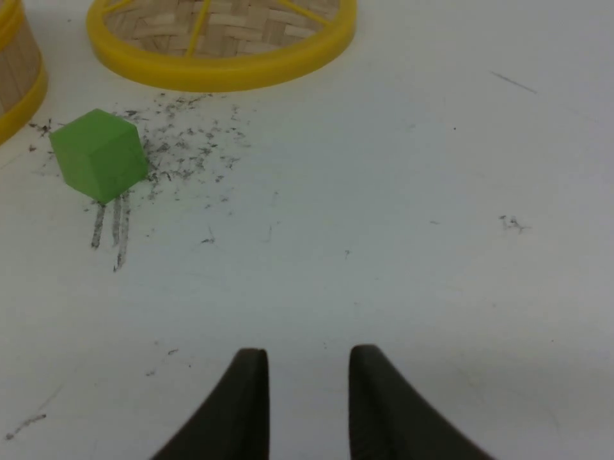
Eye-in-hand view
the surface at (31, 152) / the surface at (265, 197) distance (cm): 15.8
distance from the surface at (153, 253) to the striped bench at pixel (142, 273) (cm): not in view
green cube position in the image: (99, 155)
